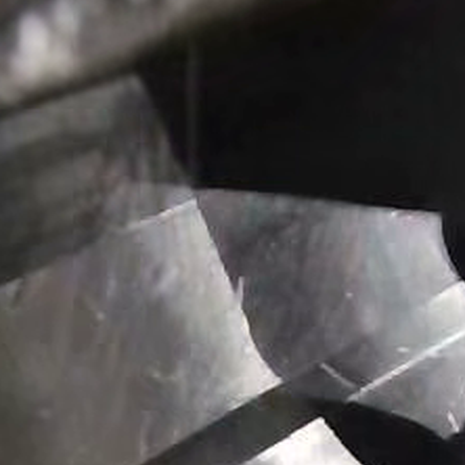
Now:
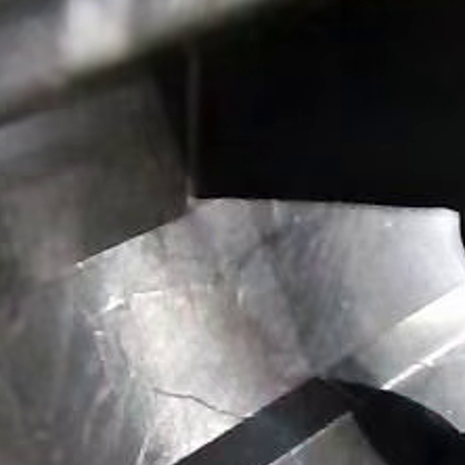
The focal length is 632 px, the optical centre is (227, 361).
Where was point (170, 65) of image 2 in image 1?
on the gripper
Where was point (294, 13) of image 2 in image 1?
on the gripper
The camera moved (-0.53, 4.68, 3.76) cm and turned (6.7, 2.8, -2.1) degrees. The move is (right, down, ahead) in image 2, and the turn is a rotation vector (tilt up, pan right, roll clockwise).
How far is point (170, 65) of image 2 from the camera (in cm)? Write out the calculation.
Same point in image 1: it moves with the camera, so can't triangulate
Depth: about 7.0 cm
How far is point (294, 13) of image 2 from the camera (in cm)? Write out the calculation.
Same point in image 1: it moves with the camera, so can't triangulate
Depth: about 5.3 cm
